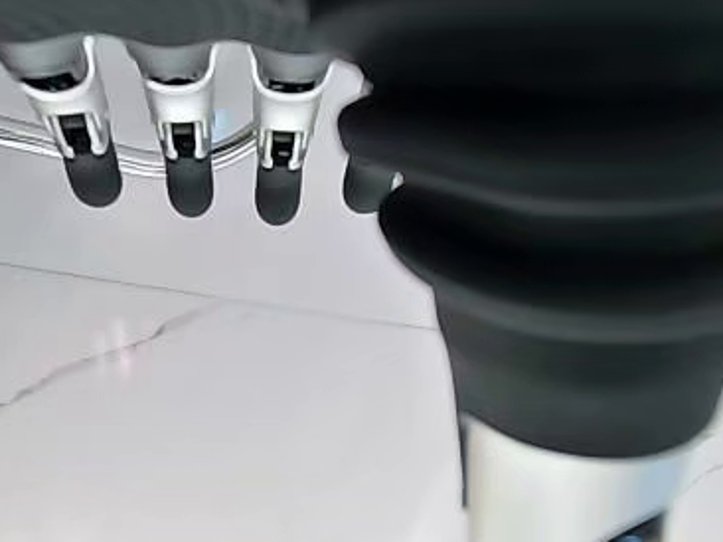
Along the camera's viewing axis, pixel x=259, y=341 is 62.0cm out.
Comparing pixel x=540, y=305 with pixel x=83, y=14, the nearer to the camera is pixel x=540, y=305.
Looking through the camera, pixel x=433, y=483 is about 79.2cm away.
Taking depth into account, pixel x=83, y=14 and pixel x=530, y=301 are 7.0cm apart.
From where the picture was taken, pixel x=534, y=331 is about 6.5cm away.
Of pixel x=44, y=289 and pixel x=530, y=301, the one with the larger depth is pixel x=44, y=289.
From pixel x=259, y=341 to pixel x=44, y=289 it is 21.3cm.
